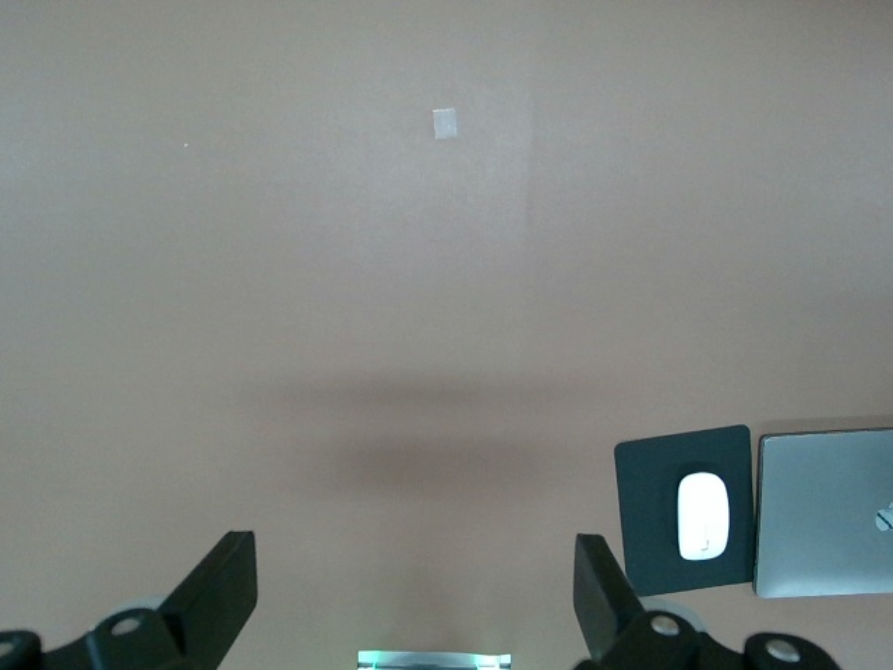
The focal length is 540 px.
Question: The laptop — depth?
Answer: about 64 centimeters

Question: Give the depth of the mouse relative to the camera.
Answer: about 63 centimeters

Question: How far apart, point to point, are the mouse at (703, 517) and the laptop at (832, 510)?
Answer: about 16 centimeters

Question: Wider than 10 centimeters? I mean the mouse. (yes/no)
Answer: no

